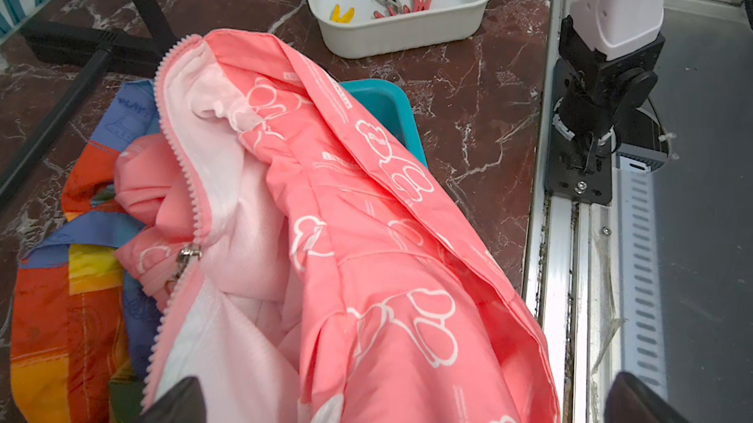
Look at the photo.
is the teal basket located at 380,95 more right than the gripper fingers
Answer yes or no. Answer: no
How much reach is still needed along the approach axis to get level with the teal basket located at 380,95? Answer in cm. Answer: For the fingertips to be even with the teal basket located at 380,95, the arm must advance 30.5 centimetres.
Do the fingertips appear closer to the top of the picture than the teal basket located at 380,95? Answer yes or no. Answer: No.
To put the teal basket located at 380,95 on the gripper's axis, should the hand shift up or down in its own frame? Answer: In gripper coordinates, pointing straight at the teal basket located at 380,95 requires the gripper to move down.
